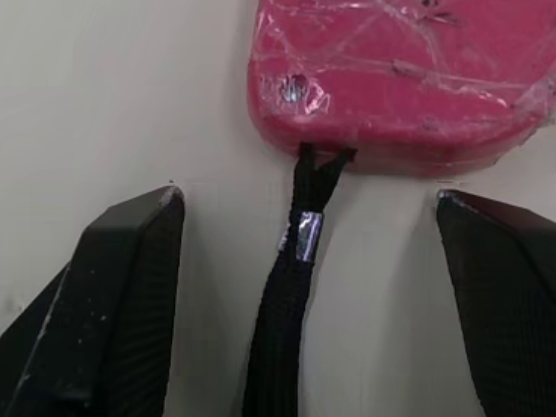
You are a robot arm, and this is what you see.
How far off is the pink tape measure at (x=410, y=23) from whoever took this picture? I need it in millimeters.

About 104 mm

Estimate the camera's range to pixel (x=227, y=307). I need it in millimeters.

About 101 mm

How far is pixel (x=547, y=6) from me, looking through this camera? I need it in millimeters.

About 104 mm

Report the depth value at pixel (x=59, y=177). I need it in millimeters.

About 109 mm

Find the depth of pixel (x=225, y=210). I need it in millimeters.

About 108 mm

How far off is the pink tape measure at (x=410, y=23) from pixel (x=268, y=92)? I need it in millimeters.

About 29 mm

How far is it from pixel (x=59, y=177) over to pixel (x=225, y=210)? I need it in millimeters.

About 32 mm

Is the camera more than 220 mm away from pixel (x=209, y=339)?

No

